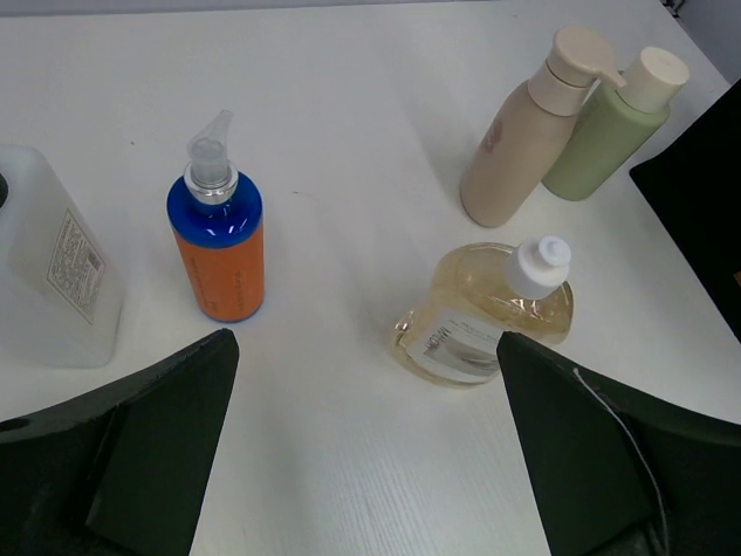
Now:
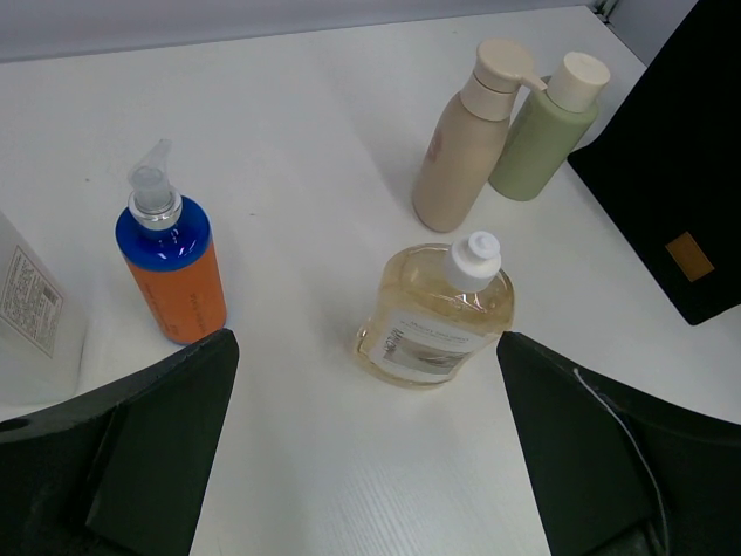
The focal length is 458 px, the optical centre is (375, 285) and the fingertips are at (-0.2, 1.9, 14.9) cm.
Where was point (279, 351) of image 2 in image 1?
[314, 338]
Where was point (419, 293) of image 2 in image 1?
[474, 294]
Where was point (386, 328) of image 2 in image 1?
[433, 325]
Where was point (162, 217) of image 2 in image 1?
[216, 192]
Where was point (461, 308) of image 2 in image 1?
[517, 313]
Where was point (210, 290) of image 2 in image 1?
[253, 271]
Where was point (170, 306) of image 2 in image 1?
[213, 282]
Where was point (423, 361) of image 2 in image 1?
[465, 361]
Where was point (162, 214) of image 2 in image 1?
[216, 189]
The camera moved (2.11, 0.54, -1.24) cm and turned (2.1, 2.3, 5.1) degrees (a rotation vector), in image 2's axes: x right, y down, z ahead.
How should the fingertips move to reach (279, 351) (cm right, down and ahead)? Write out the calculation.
Same point in image 1: (314, 338)
Lens distortion: small
With the camera's turn undone = (314, 338) rotated by (-2.1, -2.3, -5.1) degrees = (301, 362)
Shift in x = 301 - 279 = 22 px
Pixels from centre = 301 - 375 = -74 px
Depth = (focal length × move right - pixels from centre × move ahead) / shift = (458 × 2.11 - (-74) × (-1.24)) / 22 = (966.38 - 91.76) / 22 = 874.62 / 22 = 39.8 cm
Right of the camera = (x - centre x) × depth / focal length = (279 - 375) × 39.8 / 458 = -8.3 cm
Down from the camera = (y - centre y) × depth / focal length = (351 - 285) × 39.8 / 458 = 5.7 cm
Offset = (right, down, depth) - fingertips = (-8.3, 5.7, 39.8) - (-0.2, 1.9, 14.9) = (-8.1, 3.8, 24.9) cm
Between the fingers? no
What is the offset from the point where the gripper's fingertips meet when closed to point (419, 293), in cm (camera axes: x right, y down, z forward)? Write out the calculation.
Same point in image 1: (474, 294)
Lens distortion: small
With the camera's turn undone = (474, 294) rotated by (-2.1, -2.3, -5.1) degrees = (456, 303)
Shift in x = 456 - 419 = 37 px
Pixels from centre = 456 - 375 = 81 px
Depth = (focal length × move right - pixels from centre × move ahead) / shift = (458 × 2.11 - 81 × (-1.24)) / 37 = (966.38 - (-100.44)) / 37 = 1066.82 / 37 = 28.8 cm
Right of the camera = (x - centre x) × depth / focal length = (419 - 375) × 28.8 / 458 = 2.8 cm
Down from the camera = (y - centre y) × depth / focal length = (293 - 285) × 28.8 / 458 = 0.5 cm
Offset = (right, down, depth) - fingertips = (2.8, 0.5, 28.8) - (-0.2, 1.9, 14.9) = (3.0, -1.4, 13.9) cm
Between the fingers? no
